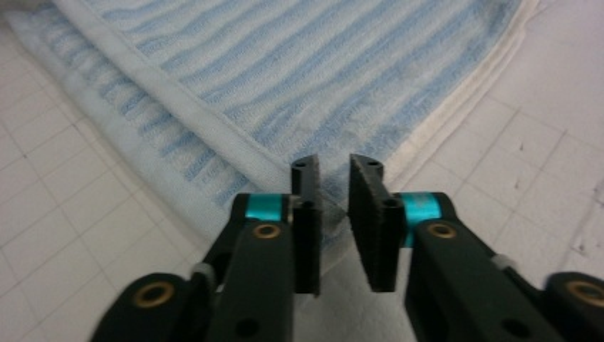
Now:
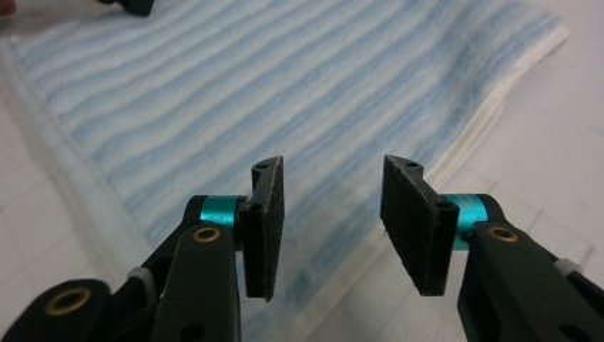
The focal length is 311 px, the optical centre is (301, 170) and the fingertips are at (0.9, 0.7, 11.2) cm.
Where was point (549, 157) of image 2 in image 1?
[569, 84]
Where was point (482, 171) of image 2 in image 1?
[504, 100]
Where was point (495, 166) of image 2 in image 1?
[517, 94]
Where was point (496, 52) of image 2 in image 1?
out of view
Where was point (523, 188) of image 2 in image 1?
[546, 113]
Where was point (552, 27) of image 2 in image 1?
out of view
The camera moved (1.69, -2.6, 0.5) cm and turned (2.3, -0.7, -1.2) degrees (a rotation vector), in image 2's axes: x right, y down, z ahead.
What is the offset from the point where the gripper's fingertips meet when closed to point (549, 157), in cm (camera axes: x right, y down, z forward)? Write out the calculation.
In image 1: (569, 84)
Lens distortion: small
Corrected for the turn = (569, 84) rotated by (-2.3, 0.7, 1.2) degrees = (575, 102)
Disparity in y = 102 - 157 = -55 px
Pixels from centre = 102 - 170 = -68 px
Depth = (focal length * move down - pixels from centre * move ahead) / disparity = (311 * (-2.6) - (-68) * 0.5) / (-55) = (-808.6 - (-34)) / (-55) = -774.6 / (-55) = 14.1 cm
Right of the camera ~ 11.4 cm
Down from the camera ~ -0.6 cm
From the fingertips = (right, down, depth) - fingertips = (11.4, -0.6, 14.1) - (0.9, 0.7, 11.2) = (10.5, -1.3, 2.9) cm
Between the fingers? no
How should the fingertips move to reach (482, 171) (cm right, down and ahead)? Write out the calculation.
In image 1: (504, 100)
Lens distortion: small
Corrected for the turn = (504, 100) rotated by (-2.3, 0.7, 1.2) degrees = (509, 117)
Disparity in y = 117 - 171 = -54 px
Pixels from centre = 117 - 170 = -53 px
Depth = (focal length * move down - pixels from centre * move ahead) / disparity = (311 * (-2.6) - (-53) * 0.5) / (-54) = (-808.6 - (-26.5)) / (-54) = -782.1 / (-54) = 14.5 cm
Right of the camera = (x - centre x) * depth / focal length = (482 - 301) * 14.5 / 311 = 8.4 cm
Down from the camera = (y - centre y) * depth / focal length = (171 - 170) * 14.5 / 311 = 0.0 cm
From the fingertips = (right, down, depth) - fingertips = (8.4, 0.0, 14.5) - (0.9, 0.7, 11.2) = (7.5, -0.7, 3.3) cm
Between the fingers? no
